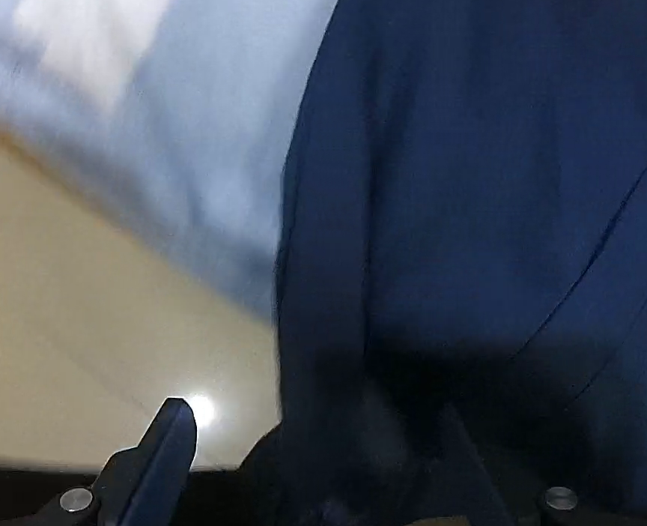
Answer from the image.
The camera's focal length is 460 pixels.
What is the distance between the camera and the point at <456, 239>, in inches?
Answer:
5.0
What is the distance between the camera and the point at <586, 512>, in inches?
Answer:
2.6
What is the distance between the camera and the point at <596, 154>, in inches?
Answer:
4.4
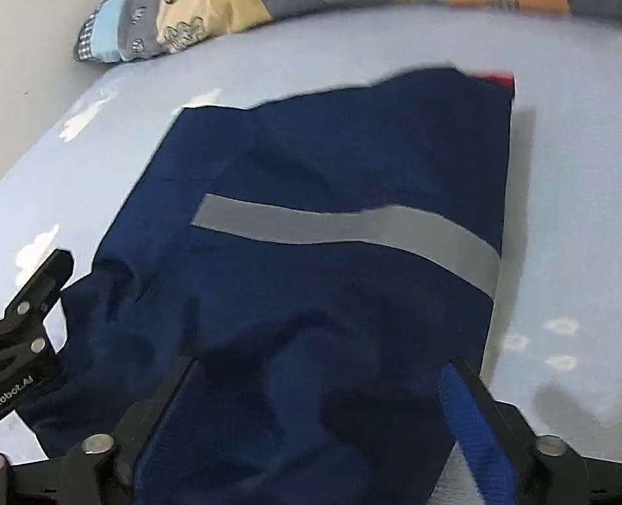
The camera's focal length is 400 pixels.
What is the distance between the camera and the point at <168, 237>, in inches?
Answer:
10.1
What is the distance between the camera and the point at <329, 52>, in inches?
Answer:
18.4
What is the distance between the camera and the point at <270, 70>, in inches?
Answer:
19.3
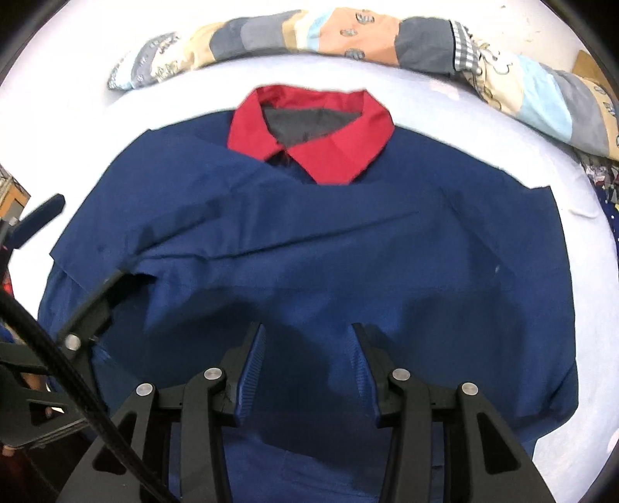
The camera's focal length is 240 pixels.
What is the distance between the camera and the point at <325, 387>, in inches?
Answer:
4.5
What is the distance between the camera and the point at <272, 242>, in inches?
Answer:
5.6
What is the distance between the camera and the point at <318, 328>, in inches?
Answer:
5.0
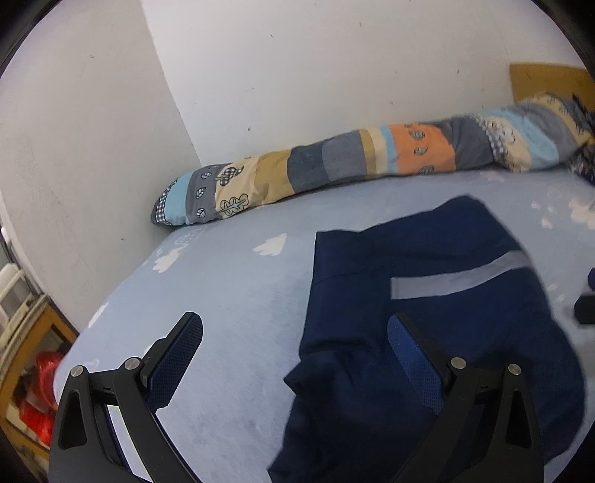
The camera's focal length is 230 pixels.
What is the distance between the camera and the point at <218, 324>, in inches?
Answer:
12.6
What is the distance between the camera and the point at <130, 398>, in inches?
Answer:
1.7
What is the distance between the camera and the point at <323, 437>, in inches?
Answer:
5.0
